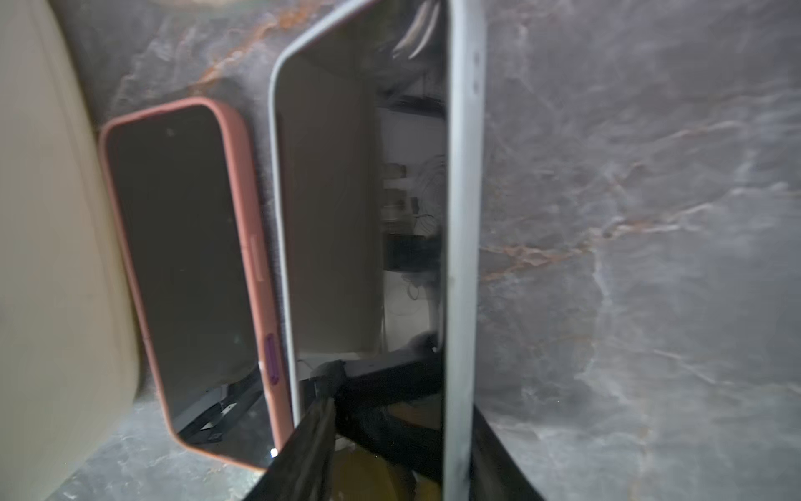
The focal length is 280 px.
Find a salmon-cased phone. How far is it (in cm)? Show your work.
Location: (182, 260)
Opposite edges: (163, 104), (251, 469)
Span in pixels = √((251 - 163)² + (469 - 104)²) = 375 px
Actual span ≈ 15.3 cm
Distance = focal length · actual span / span in pixels = 280 · 15.3 / 375 = 11.4 cm
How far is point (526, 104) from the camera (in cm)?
8.2
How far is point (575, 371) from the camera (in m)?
0.091
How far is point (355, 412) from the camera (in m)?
0.092
